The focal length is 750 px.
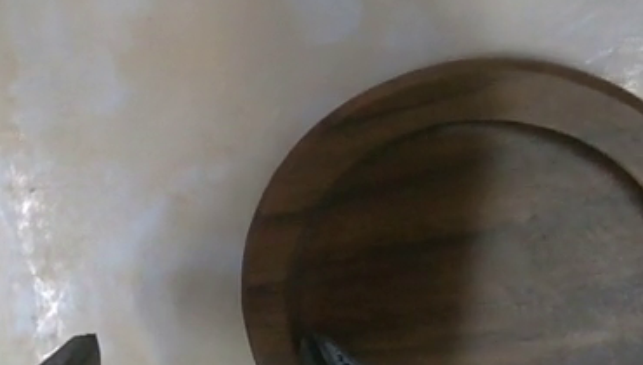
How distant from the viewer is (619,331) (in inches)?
5.51

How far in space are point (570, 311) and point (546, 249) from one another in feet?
0.041

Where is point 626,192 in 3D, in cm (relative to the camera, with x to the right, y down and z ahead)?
(5.1, 0.2, 13.7)

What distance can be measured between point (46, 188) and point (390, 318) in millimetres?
79

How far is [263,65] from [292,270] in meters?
0.040

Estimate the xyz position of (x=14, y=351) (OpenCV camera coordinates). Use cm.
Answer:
(-7.3, 4.0, 16.9)

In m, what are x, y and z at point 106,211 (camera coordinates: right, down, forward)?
(-0.047, 0.006, 0.159)

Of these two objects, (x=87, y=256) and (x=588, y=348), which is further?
(x=87, y=256)

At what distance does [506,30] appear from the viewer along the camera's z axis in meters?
0.140

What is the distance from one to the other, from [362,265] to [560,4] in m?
0.057

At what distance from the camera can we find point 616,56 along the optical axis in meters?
0.138

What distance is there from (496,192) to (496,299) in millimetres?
20

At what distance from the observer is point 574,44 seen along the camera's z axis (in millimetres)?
139

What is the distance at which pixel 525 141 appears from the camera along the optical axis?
0.451 ft

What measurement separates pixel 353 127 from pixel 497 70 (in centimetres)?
2.7

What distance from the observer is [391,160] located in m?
0.141

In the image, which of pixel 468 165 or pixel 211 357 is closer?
pixel 468 165

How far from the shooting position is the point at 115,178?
15.7cm

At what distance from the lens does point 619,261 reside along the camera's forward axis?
0.138 metres

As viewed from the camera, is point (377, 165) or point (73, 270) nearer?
point (377, 165)

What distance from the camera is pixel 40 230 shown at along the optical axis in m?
0.162
